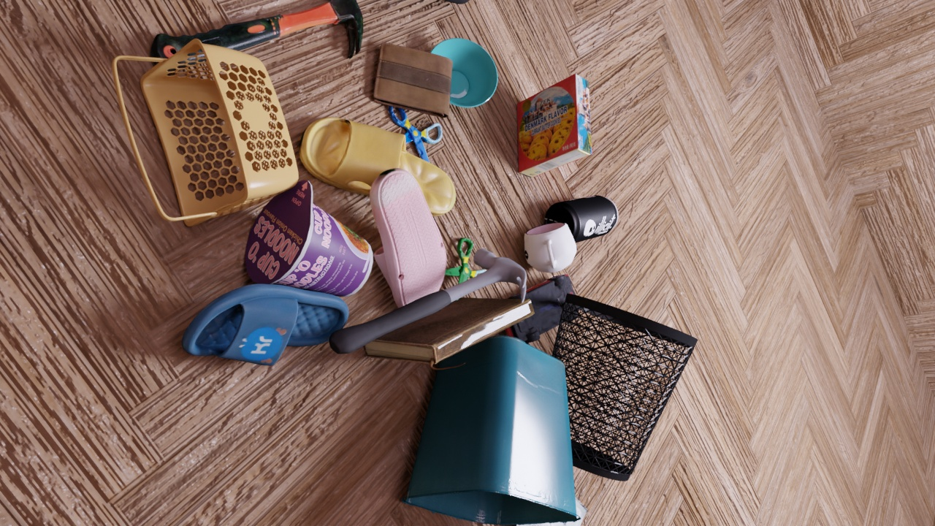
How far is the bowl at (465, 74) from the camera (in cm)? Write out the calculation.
Edges: (455, 37), (480, 105)
Real size across the line of sight ~ 12.0 cm
Size in the image = sqrt((480 - 455)**2 + (105 - 37)**2) = 72 px
Focal length ~ 670 px
Depth = focal length * real size / size in the image = 670 * 12.0 / 72 = 111.7 cm
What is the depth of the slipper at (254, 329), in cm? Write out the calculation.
Edges: (198, 312), (335, 331)
Real size across the line of sight ~ 16.2 cm
Size in the image = sqrt((335 - 198)**2 + (331 - 312)**2) = 138 px
Depth = focal length * real size / size in the image = 670 * 16.2 / 138 = 78.7 cm
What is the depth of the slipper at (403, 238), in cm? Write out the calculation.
Edges: (378, 176), (430, 294)
Real size across the line of sight ~ 18.2 cm
Size in the image = sqrt((430 - 378)**2 + (294 - 176)**2) = 129 px
Depth = focal length * real size / size in the image = 670 * 18.2 / 129 = 94.5 cm
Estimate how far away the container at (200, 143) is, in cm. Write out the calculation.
Edges: (184, 46), (232, 213)
Real size across the line of sight ~ 19.7 cm
Size in the image = sqrt((232 - 184)**2 + (213 - 46)**2) = 174 px
Depth = focal length * real size / size in the image = 670 * 19.7 / 174 = 75.9 cm
